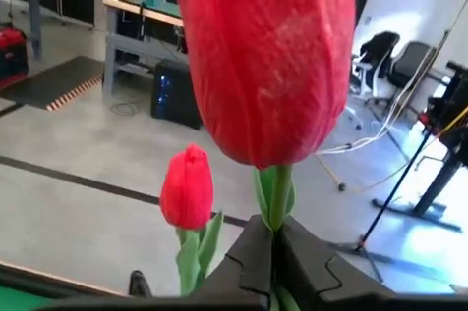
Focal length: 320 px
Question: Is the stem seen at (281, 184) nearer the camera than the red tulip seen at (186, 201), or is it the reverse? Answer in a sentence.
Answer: In the comparison between the stem seen at (281, 184) and the red tulip seen at (186, 201), the closer to the camera is the stem.

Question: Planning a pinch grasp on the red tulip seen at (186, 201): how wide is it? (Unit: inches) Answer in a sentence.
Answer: Width-wise, the red tulip seen at (186, 201) comes in at 1.1in.

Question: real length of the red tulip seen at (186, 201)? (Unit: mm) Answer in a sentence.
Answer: Measured along its longest side, the red tulip seen at (186, 201) is about 50mm.

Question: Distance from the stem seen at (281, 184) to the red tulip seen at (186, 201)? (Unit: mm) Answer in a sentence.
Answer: The straight-line distance between the red tulip seen at (186, 201) and the stem seen at (281, 184) is 102mm.

